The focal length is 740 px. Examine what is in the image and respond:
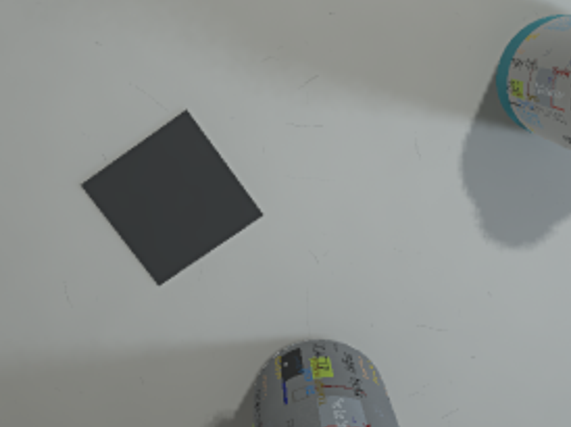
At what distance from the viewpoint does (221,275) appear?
1.183ft

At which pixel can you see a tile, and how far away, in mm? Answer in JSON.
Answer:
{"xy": [171, 198], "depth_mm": 346}

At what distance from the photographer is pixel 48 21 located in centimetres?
32.3

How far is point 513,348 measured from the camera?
1.241ft

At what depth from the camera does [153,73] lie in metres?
0.33

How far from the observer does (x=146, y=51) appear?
328 mm
